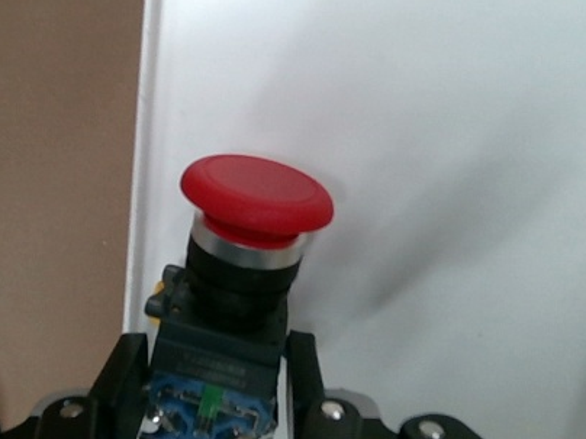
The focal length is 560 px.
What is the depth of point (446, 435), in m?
0.106
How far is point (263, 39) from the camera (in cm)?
24.2
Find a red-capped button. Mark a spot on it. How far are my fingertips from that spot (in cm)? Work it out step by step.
Where the fingertips would meet: pixel (218, 367), depth ≈ 16.4 cm
Red-capped button: pixel (257, 203), depth ≈ 15.1 cm
Ahead = object depth - fingertip depth = 15.1 - 16.4 = -1.3 cm
Right of the fingertips ≈ 1.1 cm
Down from the fingertips ≈ -4.9 cm
Total distance = sqrt(ahead^2 + right^2 + down^2) = sqrt((-1.3)^2 + 1.1^2 + (-4.9)^2) = 5.2 cm
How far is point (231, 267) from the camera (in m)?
0.153
